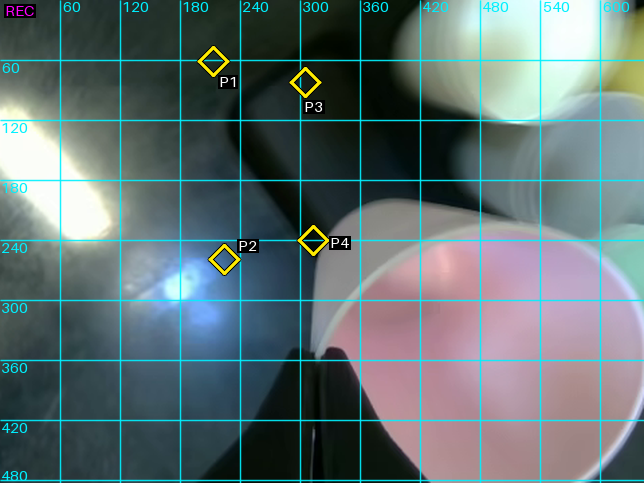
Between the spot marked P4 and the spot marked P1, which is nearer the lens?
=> the spot marked P1
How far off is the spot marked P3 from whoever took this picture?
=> 10.4 inches
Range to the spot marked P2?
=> 11.0 inches
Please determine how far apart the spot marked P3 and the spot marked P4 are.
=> 3.9 inches
